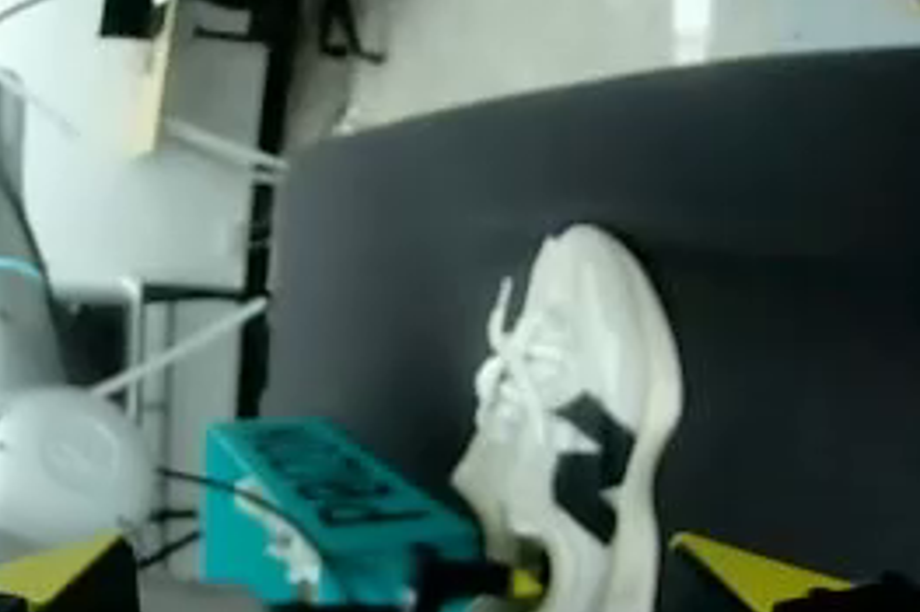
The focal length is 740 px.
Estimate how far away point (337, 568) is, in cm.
56.6
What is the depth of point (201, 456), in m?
3.423
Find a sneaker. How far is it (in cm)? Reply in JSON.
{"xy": [578, 386], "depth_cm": 45.9}
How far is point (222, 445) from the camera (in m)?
0.841
